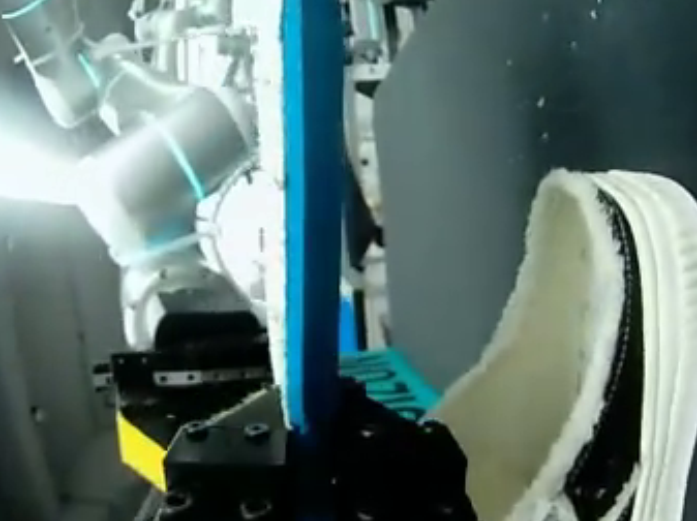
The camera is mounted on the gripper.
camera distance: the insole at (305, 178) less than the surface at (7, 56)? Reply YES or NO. YES
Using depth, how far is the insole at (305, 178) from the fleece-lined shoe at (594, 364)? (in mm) Just about 105 mm.
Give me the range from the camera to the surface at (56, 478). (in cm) Approximately 286.4 cm.
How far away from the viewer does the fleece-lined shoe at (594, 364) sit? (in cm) 11.7 cm, roughly.
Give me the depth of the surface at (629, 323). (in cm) That's 11.6 cm.
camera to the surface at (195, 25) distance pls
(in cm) 146.6 cm.
